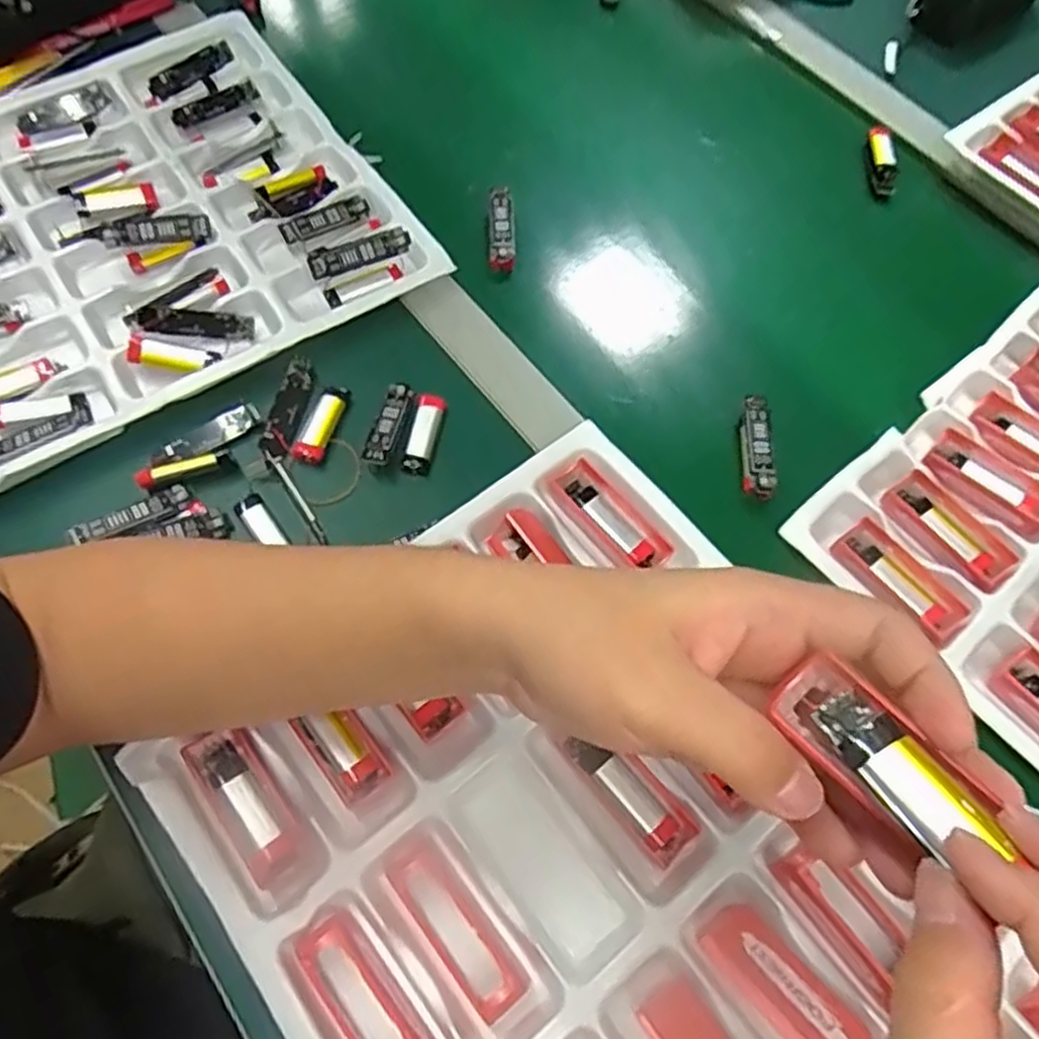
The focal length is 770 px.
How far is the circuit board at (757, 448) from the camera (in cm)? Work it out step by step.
Endpoints: (752, 395), (760, 500)
Real span ≈ 6.9 cm
Apparent span = sqrt((760 - 752)^2 + (500 - 395)^2) = 105 px
Distance = focal length * real span / apparent span = 770 * 6.9 / 105 = 50.6 cm
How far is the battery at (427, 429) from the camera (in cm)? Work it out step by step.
Endpoints: (434, 394), (413, 475)
Real span ≈ 5.3 cm
Apparent span = sqrt((434 - 413)^2 + (475 - 394)^2) = 84 px
Distance = focal length * real span / apparent span = 770 * 5.3 / 84 = 48.6 cm
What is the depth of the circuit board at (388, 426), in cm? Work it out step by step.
Endpoints: (404, 383), (374, 469)
Real span ≈ 5.7 cm
Apparent span = sqrt((404 - 374)^2 + (469 - 383)^2) = 91 px
Distance = focal length * real span / apparent span = 770 * 5.7 / 91 = 48.2 cm
